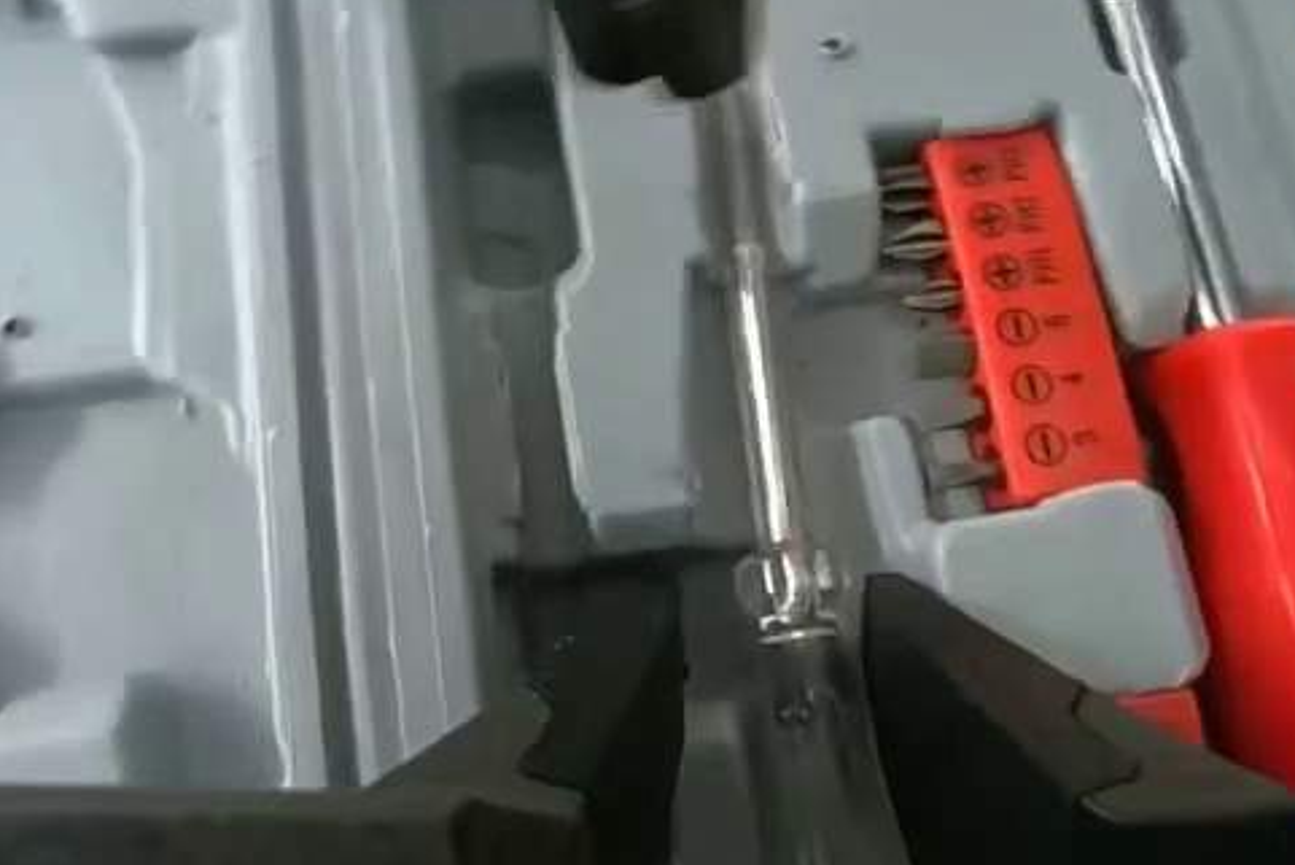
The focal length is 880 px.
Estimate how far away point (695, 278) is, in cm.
10.2
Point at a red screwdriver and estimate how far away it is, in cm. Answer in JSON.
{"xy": [1290, 532], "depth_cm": 9.3}
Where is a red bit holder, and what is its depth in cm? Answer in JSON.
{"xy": [1024, 319], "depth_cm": 10.1}
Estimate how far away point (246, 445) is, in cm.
10.4
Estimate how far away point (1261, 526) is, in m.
0.094
